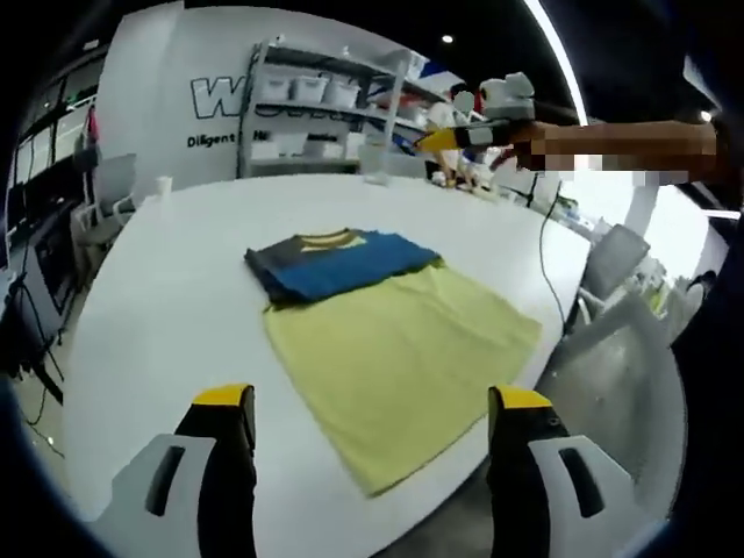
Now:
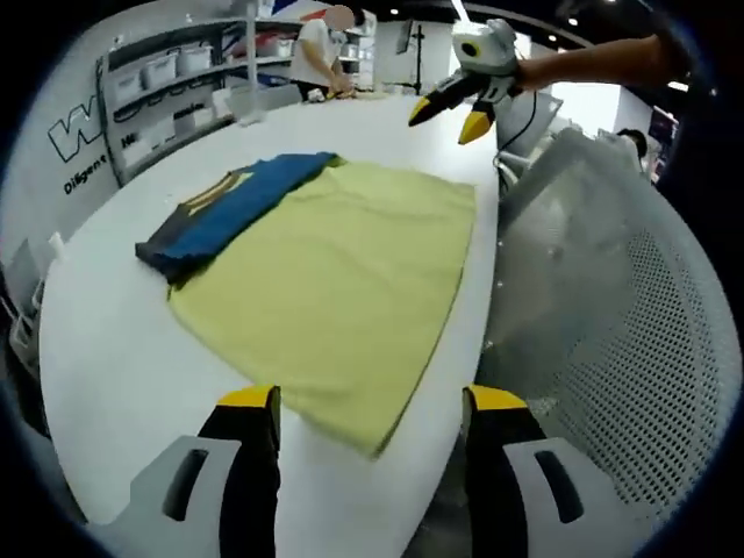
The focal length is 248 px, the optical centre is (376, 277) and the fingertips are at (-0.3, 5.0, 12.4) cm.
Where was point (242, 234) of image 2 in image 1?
[343, 295]
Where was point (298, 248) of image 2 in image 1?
[383, 329]
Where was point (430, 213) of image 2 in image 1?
[494, 340]
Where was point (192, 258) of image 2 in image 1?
[297, 294]
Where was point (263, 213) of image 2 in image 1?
[366, 285]
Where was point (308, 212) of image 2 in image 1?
[400, 300]
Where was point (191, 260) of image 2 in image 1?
[295, 295]
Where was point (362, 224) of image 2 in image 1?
[438, 330]
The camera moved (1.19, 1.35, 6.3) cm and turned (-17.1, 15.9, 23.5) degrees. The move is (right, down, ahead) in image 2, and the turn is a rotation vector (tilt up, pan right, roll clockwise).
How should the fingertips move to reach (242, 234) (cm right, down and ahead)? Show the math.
Match in image 1: (343, 295)
Lens distortion: too large to triangulate
Depth ≈ 25.3 cm
Right of the camera ≈ -15.5 cm
Down from the camera ≈ -5.0 cm
From the fingertips = (right, down, depth) - fingertips = (-15.5, -5.0, 25.3) - (-0.3, 5.0, 12.4) = (-15.2, -10.0, 12.9) cm
Would closing now pinch that exact spot? no
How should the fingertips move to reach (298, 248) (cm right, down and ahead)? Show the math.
Match in image 1: (383, 329)
Lens distortion: too large to triangulate
Depth ≈ 23.7 cm
Right of the camera ≈ -7.8 cm
Down from the camera ≈ -3.0 cm
From the fingertips = (right, down, depth) - fingertips = (-7.8, -3.0, 23.7) - (-0.3, 5.0, 12.4) = (-7.5, -8.0, 11.3) cm
Would closing now pinch that exact spot? no
